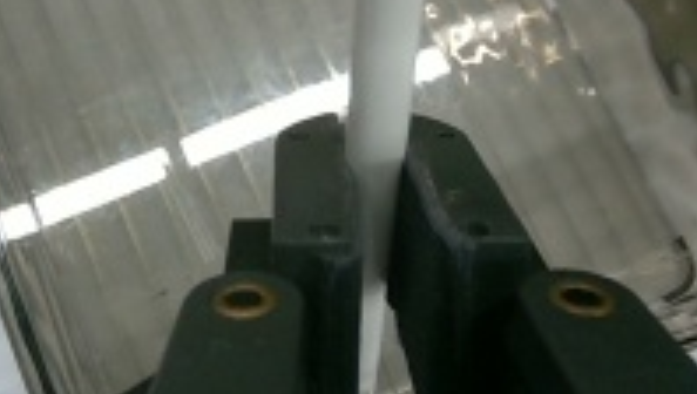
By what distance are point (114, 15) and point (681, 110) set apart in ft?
0.47

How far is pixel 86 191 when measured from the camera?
17.5 cm

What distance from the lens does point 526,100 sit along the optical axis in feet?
0.68

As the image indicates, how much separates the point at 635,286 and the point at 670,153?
35 mm

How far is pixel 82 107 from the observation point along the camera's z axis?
179 mm

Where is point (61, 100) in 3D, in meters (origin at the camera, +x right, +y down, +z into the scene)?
(-0.069, -0.023, 0.178)

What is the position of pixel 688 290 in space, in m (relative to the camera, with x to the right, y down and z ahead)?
(0.088, 0.024, 0.206)

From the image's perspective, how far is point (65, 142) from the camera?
0.578ft

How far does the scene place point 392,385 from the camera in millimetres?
194

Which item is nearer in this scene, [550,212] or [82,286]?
[82,286]

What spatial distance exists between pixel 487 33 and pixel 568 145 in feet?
0.12

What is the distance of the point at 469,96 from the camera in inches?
7.99

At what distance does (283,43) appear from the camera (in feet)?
0.64

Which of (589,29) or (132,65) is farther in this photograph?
(589,29)

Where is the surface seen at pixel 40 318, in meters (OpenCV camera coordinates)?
(-0.068, 0.027, 0.168)

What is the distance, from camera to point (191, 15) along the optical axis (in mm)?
190

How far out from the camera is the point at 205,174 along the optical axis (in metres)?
0.18

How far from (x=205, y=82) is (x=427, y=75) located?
58 millimetres

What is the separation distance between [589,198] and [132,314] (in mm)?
119

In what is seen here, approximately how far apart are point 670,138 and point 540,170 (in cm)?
3.3
